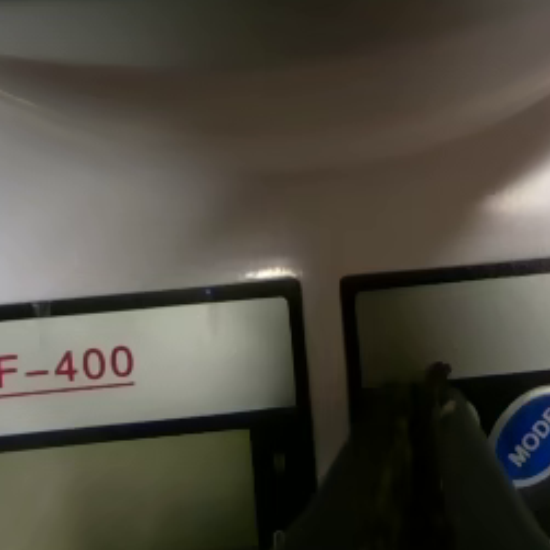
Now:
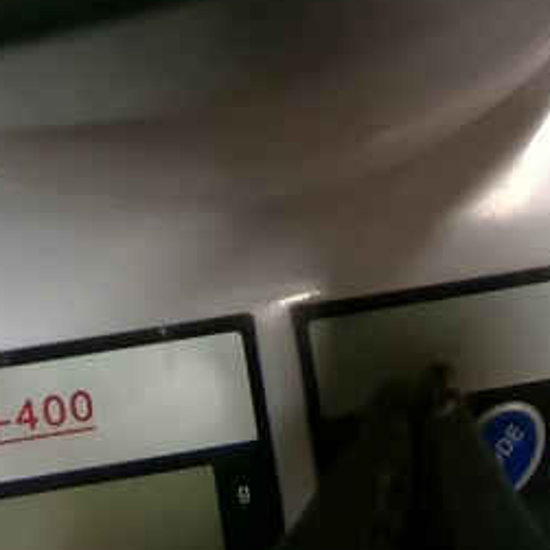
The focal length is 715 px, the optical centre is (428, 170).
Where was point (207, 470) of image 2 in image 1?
[243, 433]
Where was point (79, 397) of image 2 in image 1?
[120, 352]
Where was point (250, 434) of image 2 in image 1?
[289, 401]
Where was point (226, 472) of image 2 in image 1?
[262, 437]
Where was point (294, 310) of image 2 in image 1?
[342, 279]
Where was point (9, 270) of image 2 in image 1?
[56, 220]
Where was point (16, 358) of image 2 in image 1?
[58, 308]
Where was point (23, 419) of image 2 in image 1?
[61, 370]
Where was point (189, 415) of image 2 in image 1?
[229, 377]
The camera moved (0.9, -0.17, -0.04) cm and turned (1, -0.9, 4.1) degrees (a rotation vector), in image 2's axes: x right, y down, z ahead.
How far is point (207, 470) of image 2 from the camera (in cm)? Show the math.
In image 1: (243, 433)
Lens distortion: small
Corrected for the turn = (243, 433) rotated by (-1, 0.9, -4.1) degrees = (273, 458)
Disparity in x = 273 - 207 = 66 px
Pixels from centre = 273 - 428 = -155 px
Depth = (focal length × move right - pixels from centre × move ahead) / disparity = (715 × 0.9 - (-155) × (-0.04)) / 66 = (643.5 - 6.2) / 66 = 637.3 / 66 = 9.7 cm
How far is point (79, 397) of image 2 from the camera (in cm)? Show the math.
In image 1: (120, 352)
Lens distortion: small
Corrected for the turn = (120, 352) rotated by (-1, 0.9, -4.1) degrees = (146, 385)
Disparity in x = 146 - 79 = 67 px
Pixels from centre = 146 - 428 = -282 px
Depth = (focal length × move right - pixels from centre × move ahead) / disparity = (715 × 0.9 - (-282) × (-0.04)) / 67 = (643.5 - 11.28) / 67 = 632.22 / 67 = 9.4 cm
